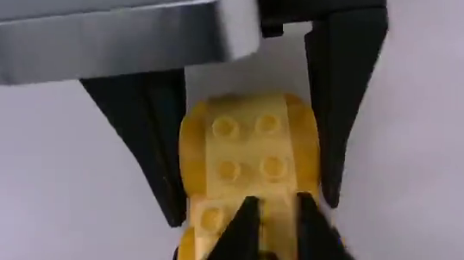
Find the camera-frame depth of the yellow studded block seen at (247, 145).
11.2 centimeters.

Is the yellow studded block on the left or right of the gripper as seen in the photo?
Left.

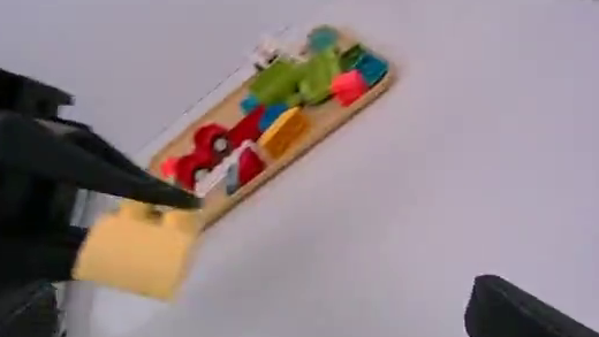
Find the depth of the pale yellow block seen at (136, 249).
14.5 centimeters.

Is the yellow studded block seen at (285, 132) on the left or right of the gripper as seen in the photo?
Right.

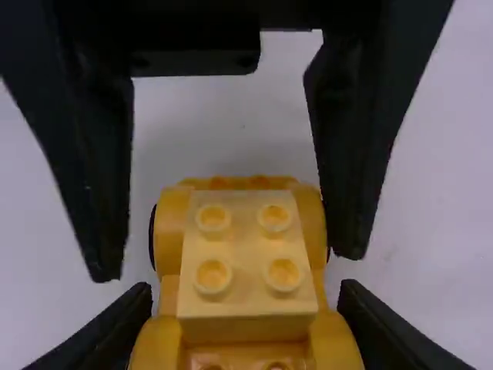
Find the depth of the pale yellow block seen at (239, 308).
7.0 centimeters.

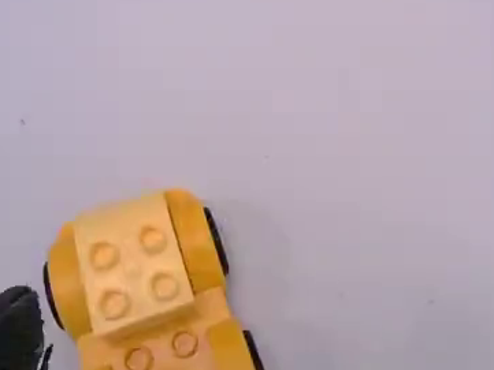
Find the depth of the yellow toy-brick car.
17.3 centimeters.

